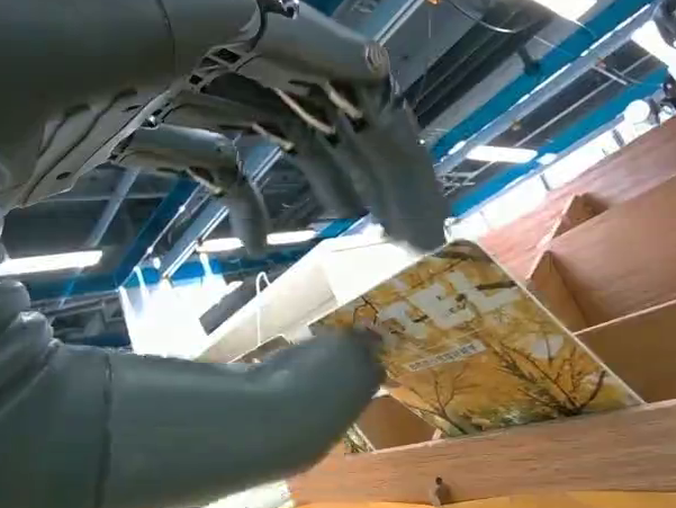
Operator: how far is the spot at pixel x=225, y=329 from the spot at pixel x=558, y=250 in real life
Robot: 63.3 cm
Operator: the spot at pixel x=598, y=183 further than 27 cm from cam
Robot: no
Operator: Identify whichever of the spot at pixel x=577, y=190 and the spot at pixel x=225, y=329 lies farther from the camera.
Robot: the spot at pixel x=225, y=329
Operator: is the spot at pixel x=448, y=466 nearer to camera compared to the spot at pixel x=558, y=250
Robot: yes
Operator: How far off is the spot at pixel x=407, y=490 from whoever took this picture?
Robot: 13.6 cm
